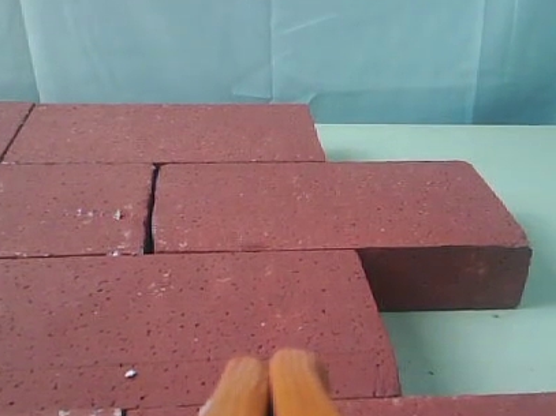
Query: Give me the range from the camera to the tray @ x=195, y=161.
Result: Not in view
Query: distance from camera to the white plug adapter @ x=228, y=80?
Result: Can't see any white plug adapter
Query: If you stretched a string from the spot at x=238, y=311 straight to the bricks @ x=142, y=318, how long would it be?
Result: 49 millimetres
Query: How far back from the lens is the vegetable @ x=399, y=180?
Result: No vegetable in view
